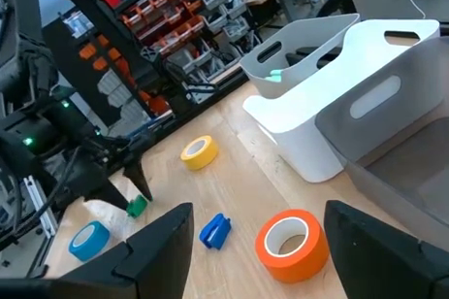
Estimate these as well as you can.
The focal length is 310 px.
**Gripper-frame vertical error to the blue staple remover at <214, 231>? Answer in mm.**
143mm down

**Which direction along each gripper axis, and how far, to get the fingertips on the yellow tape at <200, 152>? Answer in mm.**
56mm left; 112mm down; 384mm forward

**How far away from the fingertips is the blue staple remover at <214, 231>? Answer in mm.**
252mm

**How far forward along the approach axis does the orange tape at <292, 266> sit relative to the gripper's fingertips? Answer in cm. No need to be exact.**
11cm

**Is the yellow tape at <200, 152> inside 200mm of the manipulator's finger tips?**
nope

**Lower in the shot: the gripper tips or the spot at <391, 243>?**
the spot at <391, 243>

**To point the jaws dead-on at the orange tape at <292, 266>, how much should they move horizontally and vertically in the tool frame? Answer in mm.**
42mm right; 115mm down

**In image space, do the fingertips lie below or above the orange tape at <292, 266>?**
above

